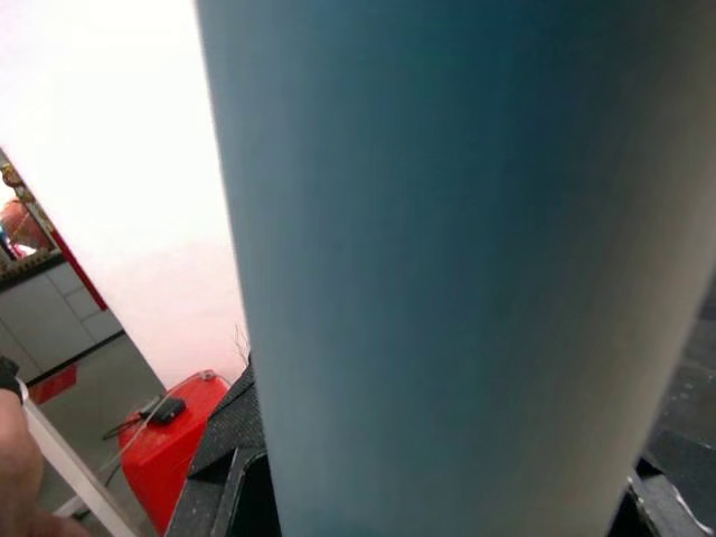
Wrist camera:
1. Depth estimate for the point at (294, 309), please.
5.2 cm
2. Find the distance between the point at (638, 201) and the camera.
4.2 cm
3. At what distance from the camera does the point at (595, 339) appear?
4.8 cm
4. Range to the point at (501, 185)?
4.1 cm
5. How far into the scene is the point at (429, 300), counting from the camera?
4.5 cm
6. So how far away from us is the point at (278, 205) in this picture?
4.8 cm
